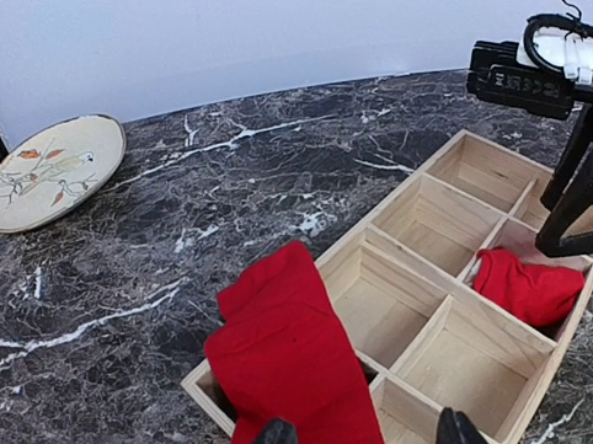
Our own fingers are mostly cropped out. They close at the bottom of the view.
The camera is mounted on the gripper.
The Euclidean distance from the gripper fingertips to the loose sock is 13 cm.
